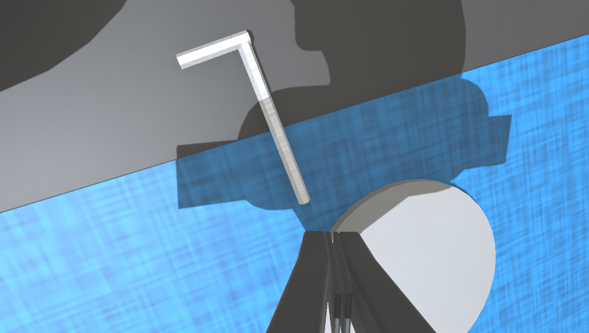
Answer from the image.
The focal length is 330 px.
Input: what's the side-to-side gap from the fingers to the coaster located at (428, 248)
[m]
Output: Right 0.047 metres.
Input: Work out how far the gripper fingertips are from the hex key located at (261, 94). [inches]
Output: 2.4 inches.
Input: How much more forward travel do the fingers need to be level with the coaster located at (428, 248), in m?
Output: 0.029 metres.
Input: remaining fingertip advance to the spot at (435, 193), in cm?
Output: 3.0 centimetres.
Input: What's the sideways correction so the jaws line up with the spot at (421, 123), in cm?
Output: Right 4.0 centimetres.
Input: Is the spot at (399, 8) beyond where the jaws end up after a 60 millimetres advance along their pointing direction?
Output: Nope.
